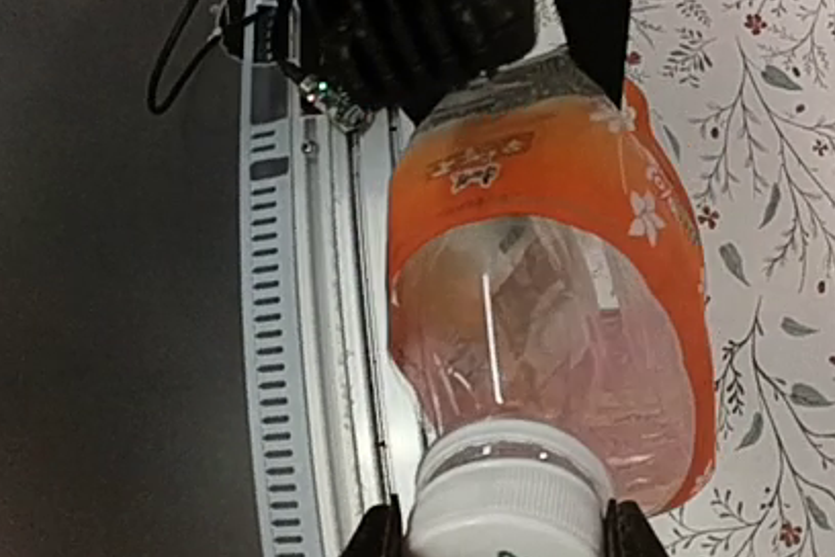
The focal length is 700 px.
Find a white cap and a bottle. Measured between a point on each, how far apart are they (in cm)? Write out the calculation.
White cap: pixel (502, 543), depth ≈ 7.9 cm
Bottle: pixel (547, 263), depth ≈ 12.2 cm
Difference in the image plane ≈ 3.2 cm
Depth difference = 12.2 - 7.9 = 4.3 cm
Distance = sqrt(difference in the image plane^2 + depth difference^2) = sqrt(3.2^2 + 4.3^2) = 5.4 cm
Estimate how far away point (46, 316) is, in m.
0.43
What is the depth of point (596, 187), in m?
0.13
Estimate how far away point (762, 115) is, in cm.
47.0
